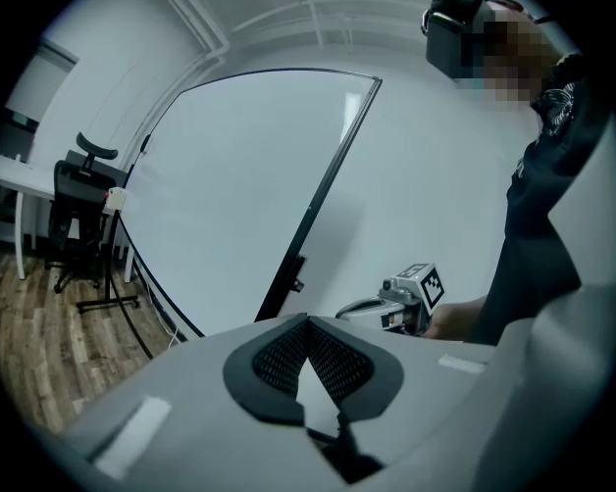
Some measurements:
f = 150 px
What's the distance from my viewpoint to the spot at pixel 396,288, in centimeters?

Approx. 23.3 centimeters

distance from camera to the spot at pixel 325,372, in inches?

Approx. 3.2 inches

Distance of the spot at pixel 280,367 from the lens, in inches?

Approx. 2.9 inches

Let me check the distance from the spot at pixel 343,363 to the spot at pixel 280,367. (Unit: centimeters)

Approx. 3.8 centimeters

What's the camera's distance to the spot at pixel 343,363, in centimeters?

Approx. 6.5 centimeters

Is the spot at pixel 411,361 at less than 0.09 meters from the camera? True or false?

True

